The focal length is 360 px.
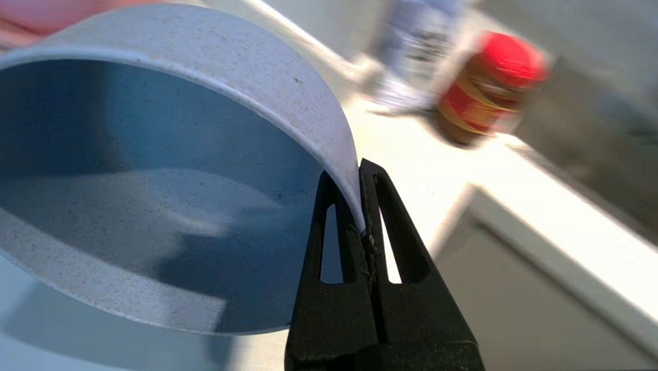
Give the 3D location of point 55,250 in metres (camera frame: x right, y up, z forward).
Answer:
(-0.111, -0.027, 0.145)

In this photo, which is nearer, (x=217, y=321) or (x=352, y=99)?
(x=217, y=321)

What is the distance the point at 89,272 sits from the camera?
0.501ft

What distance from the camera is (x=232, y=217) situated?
18.9cm

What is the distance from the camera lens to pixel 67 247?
0.491 feet

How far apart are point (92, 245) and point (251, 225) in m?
0.07

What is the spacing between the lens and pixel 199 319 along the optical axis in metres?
0.16

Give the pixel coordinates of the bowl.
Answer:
[139,165]

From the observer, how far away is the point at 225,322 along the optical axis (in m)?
0.16

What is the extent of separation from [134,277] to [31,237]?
42 millimetres

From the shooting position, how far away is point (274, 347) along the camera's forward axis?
24.8 cm

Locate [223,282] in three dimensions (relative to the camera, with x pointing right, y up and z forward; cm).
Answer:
(-5.1, -4.7, 17.4)

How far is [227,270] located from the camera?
6.98 inches

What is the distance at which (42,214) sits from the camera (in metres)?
0.14

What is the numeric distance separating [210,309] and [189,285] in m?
0.02
